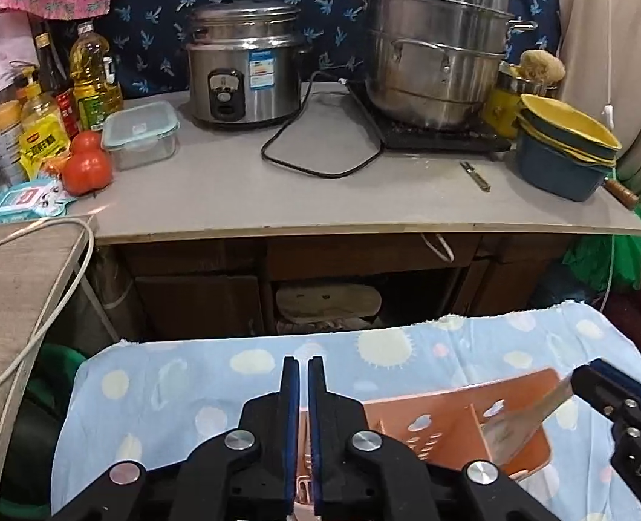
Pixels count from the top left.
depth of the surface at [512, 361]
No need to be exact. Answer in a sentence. The surface at [512, 361] is at a depth of 37 cm.
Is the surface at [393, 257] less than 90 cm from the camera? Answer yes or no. Yes
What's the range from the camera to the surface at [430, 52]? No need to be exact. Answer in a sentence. Looking through the camera, the surface at [430, 52] is about 54 cm away.
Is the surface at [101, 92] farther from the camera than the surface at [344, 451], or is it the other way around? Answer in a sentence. Comparing the surface at [101, 92] with the surface at [344, 451], the object at greater depth is the surface at [101, 92].
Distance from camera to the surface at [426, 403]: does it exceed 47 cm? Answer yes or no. No
